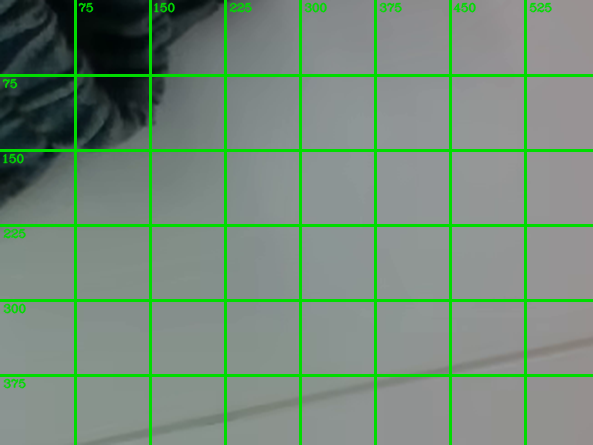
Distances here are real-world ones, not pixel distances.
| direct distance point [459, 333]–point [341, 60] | 10.1 centimetres |
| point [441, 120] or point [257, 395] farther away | Point [257, 395] |
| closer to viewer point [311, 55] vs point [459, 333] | Point [311, 55] |
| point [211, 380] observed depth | 33.7 centimetres |
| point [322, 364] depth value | 33.0 centimetres |
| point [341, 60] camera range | 25.5 centimetres |
